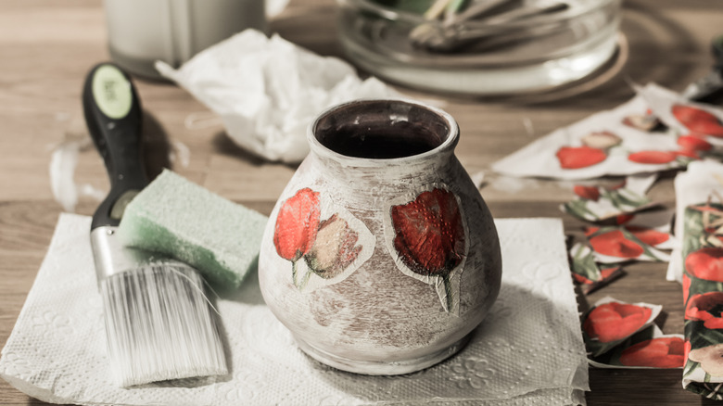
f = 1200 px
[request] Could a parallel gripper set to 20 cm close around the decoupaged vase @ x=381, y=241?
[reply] yep
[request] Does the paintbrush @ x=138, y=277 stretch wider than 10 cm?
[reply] nope
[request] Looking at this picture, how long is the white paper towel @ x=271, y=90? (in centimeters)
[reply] 16.3 cm
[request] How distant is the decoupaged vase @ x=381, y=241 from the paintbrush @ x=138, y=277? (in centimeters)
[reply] 13.7 cm
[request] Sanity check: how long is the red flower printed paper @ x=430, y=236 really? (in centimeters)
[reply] 5.3 cm
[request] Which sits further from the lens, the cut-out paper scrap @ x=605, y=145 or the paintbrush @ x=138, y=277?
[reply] the cut-out paper scrap
